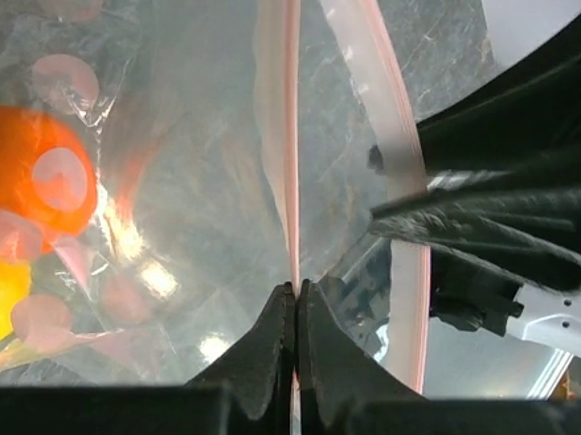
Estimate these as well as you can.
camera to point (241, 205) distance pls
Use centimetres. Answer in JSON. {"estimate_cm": 40.9}
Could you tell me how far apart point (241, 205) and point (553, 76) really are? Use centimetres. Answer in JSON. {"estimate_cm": 27.5}
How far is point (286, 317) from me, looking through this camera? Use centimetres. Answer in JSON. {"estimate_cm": 11.7}
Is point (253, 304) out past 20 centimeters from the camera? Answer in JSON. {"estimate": true}
